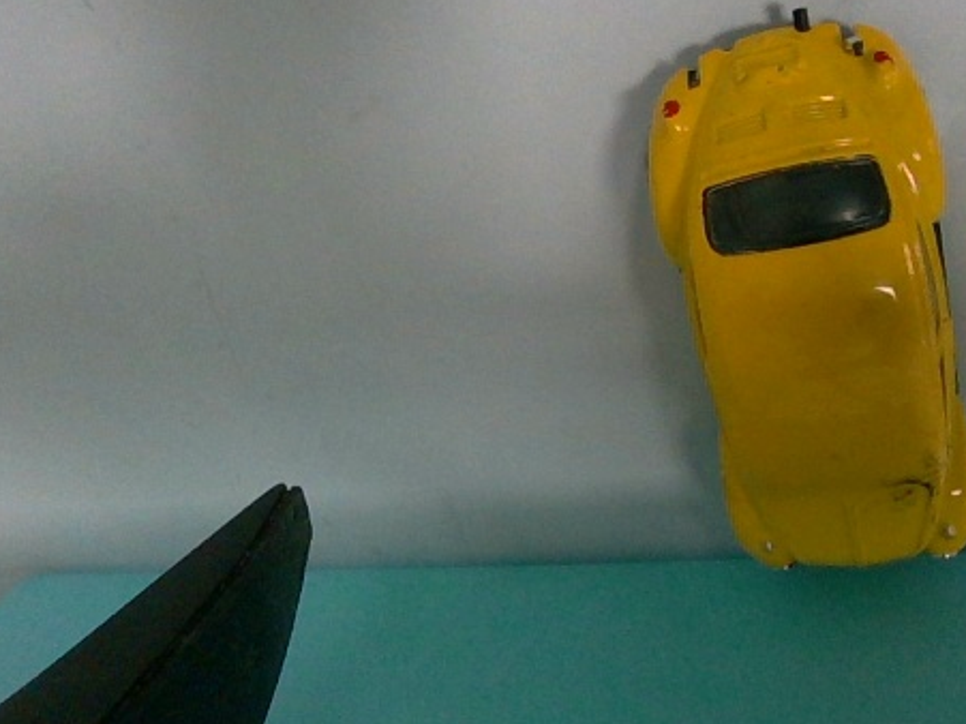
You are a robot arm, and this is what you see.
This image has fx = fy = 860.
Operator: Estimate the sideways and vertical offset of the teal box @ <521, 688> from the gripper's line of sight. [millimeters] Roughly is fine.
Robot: 16 left; 78 down
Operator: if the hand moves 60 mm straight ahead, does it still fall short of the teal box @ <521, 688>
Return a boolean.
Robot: false
